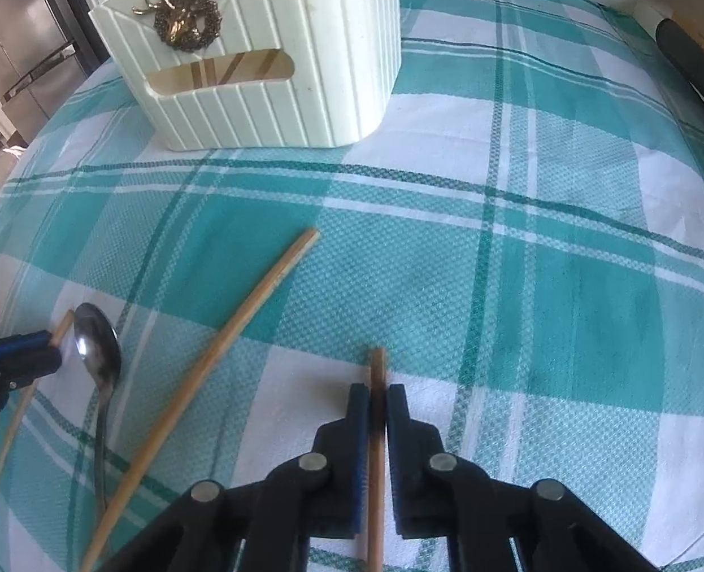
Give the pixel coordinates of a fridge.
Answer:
(2,35)

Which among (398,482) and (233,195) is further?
(233,195)

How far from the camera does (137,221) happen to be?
181 mm

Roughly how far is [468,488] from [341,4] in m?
0.17

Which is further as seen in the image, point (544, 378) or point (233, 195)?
point (233, 195)

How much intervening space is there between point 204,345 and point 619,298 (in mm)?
188

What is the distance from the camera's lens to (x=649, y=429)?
0.318 ft

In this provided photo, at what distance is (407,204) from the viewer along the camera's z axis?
15.9 cm

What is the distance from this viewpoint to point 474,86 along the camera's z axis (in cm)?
19.5

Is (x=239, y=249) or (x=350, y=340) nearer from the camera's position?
(x=350, y=340)

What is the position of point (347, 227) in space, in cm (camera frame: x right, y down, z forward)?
(-0.2, -2.7, 15.8)

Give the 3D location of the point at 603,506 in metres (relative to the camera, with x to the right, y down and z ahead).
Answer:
(0.097, 0.086, 0.088)

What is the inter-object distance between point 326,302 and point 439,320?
46 mm

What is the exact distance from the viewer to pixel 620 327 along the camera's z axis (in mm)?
119

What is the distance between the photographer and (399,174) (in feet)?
0.55

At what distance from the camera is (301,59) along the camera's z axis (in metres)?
0.13

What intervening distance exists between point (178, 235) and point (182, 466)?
0.12 meters

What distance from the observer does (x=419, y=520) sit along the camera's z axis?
0.192 feet
